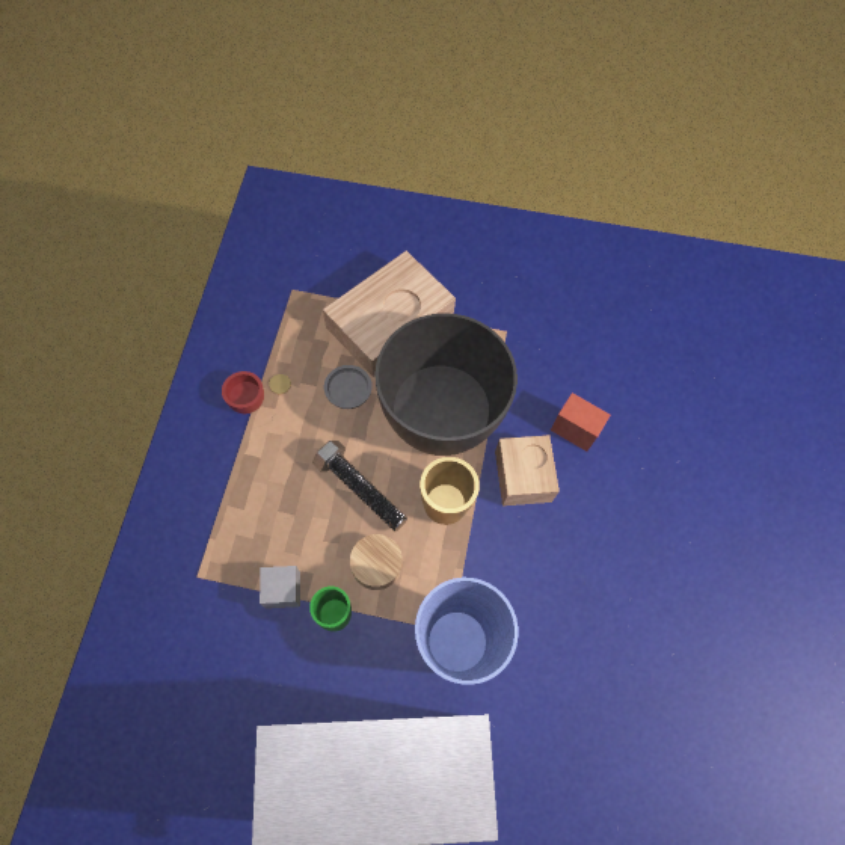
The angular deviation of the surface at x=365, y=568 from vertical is 90 deg.
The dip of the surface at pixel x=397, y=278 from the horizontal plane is 0 deg.
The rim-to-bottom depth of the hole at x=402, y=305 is 0.2 inches.
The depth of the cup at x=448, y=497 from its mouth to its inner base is 2.3 inches.
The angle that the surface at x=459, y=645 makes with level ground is 0 deg.
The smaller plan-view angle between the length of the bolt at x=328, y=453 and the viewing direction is 51 deg.
